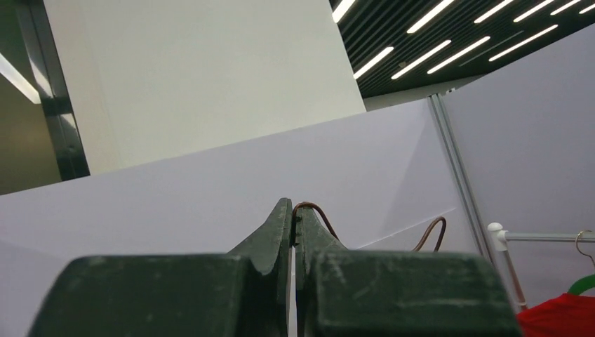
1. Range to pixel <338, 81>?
I'd say 49.1 in.
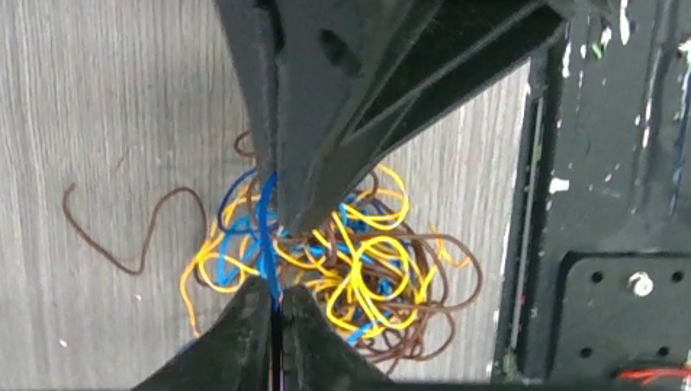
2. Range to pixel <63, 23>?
I'd say 10.3 in.
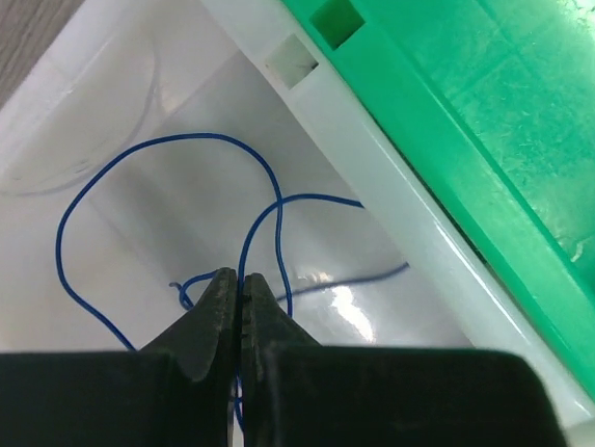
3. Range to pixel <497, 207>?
I'd say 3.1 in.
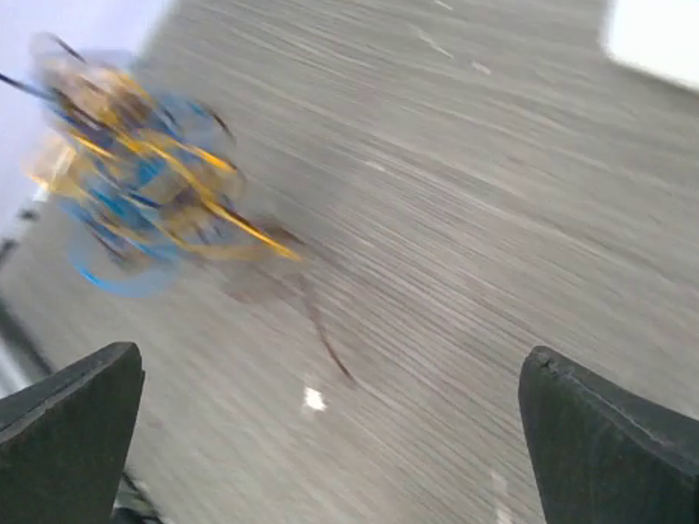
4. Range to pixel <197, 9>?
I'd say 19.8 in.
